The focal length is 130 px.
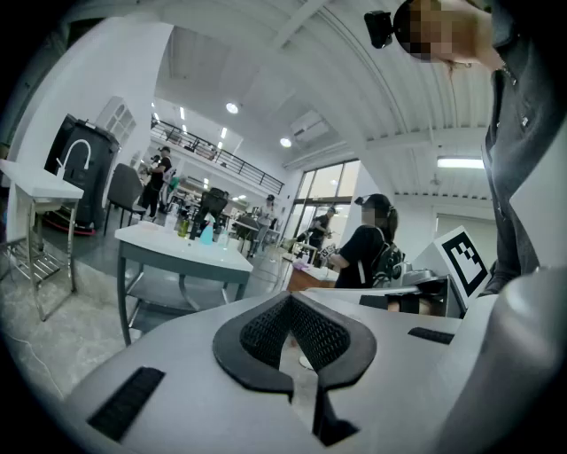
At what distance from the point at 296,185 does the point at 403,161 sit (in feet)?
17.398

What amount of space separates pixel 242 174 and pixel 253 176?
588 mm

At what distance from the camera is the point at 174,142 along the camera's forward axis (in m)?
4.230

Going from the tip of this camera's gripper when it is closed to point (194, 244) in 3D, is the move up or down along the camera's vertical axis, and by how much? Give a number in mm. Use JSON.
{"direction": "down", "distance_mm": 62}

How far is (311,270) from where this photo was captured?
136.8 cm

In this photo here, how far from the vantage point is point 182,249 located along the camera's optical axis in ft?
1.766

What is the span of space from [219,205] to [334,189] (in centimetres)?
420.0

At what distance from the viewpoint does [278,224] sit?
21.956 feet

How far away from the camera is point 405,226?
8.168 feet

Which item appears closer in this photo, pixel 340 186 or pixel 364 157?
pixel 364 157

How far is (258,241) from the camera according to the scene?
284.5 cm

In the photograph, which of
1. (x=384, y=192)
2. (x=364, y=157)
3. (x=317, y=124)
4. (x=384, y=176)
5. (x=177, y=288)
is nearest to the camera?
(x=177, y=288)

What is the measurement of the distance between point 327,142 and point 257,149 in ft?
11.455

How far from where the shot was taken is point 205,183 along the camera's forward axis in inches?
225.84

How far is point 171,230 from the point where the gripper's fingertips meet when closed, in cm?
94.0

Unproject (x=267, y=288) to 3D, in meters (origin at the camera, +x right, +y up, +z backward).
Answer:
(-0.251, -0.842, -1.669)

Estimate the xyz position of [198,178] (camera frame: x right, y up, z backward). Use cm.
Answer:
(-422.8, 223.5, -557.9)

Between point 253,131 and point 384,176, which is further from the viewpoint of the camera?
point 253,131

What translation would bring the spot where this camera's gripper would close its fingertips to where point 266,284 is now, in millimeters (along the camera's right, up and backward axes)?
(-301, -781, -1680)

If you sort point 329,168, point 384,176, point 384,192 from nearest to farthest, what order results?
point 384,176 → point 384,192 → point 329,168

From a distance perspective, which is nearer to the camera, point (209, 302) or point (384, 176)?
point (209, 302)

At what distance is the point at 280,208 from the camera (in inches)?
269.92

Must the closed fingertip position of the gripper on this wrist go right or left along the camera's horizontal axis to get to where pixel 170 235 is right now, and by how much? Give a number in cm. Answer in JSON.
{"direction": "left", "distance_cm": 72.6}

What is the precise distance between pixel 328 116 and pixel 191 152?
5958 millimetres

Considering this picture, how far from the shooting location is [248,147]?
6.081m

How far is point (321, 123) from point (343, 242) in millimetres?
4319

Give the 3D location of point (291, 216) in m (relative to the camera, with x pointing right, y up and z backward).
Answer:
(0.201, 0.415, -6.601)
